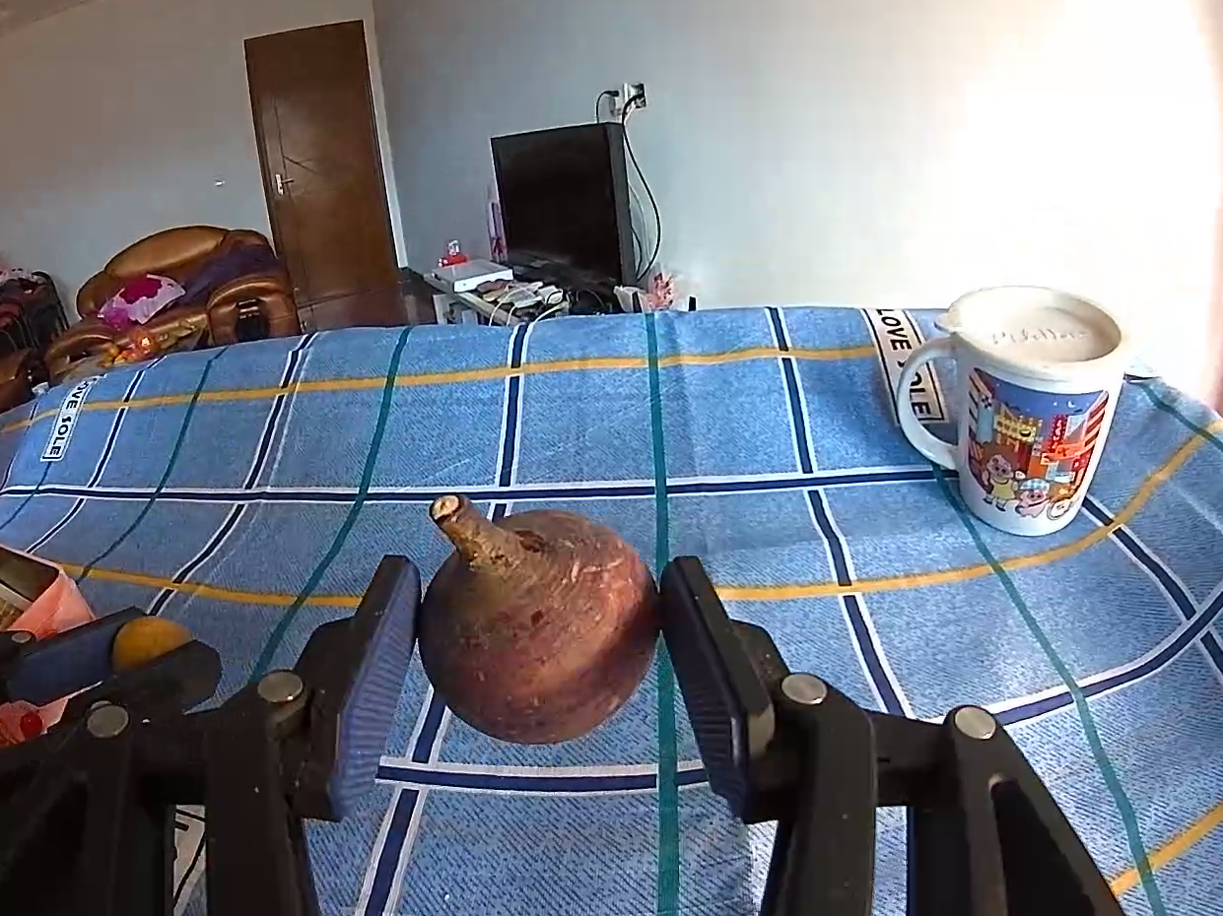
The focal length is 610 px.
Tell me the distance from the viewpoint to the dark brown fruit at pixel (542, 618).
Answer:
Roughly 10.1 cm
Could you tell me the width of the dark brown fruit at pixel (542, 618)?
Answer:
Roughly 4.5 cm
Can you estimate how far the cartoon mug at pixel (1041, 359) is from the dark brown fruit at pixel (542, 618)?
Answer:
Roughly 22.8 cm
